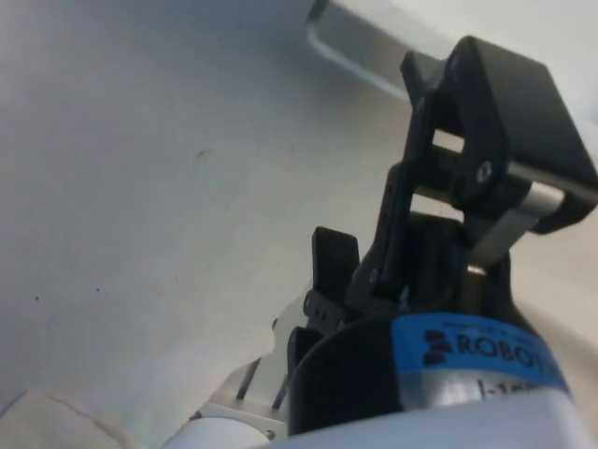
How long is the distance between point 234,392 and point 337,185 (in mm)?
246

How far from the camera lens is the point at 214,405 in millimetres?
581

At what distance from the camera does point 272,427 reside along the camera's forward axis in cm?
59.2

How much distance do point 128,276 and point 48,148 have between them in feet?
0.443

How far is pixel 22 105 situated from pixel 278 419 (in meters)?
0.386

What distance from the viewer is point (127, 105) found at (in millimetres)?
491

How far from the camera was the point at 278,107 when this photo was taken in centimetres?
49.7

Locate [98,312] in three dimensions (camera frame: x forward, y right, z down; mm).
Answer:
(553, -196, 76)

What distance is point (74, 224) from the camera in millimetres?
523

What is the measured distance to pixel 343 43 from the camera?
48.2 cm

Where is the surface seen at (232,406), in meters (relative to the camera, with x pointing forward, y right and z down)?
(0.587, -0.071, 0.177)

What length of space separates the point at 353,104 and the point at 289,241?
140 mm

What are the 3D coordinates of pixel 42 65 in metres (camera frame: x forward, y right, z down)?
(0.477, -0.215, -0.141)

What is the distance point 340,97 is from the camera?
1.631 feet

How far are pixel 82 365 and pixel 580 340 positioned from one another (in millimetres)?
505

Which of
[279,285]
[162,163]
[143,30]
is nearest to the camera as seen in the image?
[143,30]

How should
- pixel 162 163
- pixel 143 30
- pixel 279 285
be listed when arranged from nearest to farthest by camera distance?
1. pixel 143 30
2. pixel 162 163
3. pixel 279 285

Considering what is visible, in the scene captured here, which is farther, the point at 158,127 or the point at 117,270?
the point at 117,270

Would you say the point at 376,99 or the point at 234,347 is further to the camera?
the point at 234,347

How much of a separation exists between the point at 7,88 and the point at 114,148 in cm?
9.7

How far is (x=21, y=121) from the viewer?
49.1cm

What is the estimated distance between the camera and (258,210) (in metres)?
0.527
